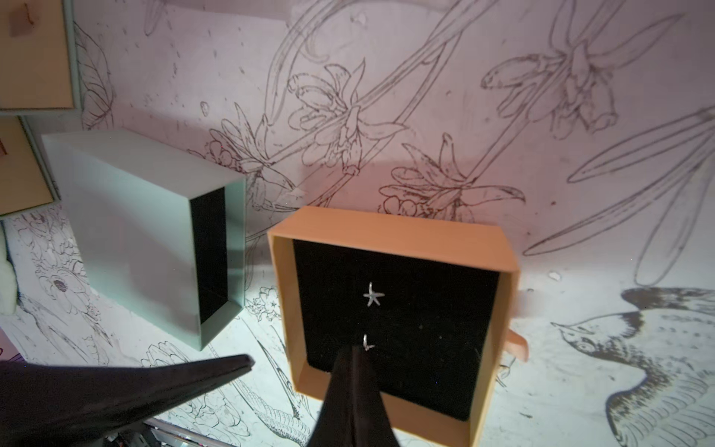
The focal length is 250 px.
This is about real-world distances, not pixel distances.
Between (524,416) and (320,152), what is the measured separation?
159mm

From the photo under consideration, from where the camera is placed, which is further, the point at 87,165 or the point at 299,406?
the point at 299,406

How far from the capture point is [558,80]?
0.08 meters

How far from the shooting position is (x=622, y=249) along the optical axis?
0.291ft

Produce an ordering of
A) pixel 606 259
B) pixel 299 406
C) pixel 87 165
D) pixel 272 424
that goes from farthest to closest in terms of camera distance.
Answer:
pixel 272 424 > pixel 299 406 > pixel 87 165 > pixel 606 259

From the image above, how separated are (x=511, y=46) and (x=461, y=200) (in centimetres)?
4.9

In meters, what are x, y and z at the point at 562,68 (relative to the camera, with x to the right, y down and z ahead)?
(0.065, -0.043, 0.077)

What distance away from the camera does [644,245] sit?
0.09 metres

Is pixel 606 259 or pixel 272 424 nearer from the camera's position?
pixel 606 259

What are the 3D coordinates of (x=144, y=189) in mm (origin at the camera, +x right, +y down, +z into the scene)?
(-90, -12, 109)

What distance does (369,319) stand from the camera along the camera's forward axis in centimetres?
11.4

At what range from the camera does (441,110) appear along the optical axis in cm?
9.2

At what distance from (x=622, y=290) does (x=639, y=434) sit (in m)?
0.07

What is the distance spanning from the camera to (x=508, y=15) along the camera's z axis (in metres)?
0.08

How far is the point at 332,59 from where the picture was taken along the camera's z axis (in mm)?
99

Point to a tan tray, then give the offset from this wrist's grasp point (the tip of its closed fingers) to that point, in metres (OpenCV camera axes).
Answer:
(387, 232), offset (0.013, -0.046, 0.001)

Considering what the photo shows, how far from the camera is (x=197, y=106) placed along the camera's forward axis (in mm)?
129

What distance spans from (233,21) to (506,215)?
135mm
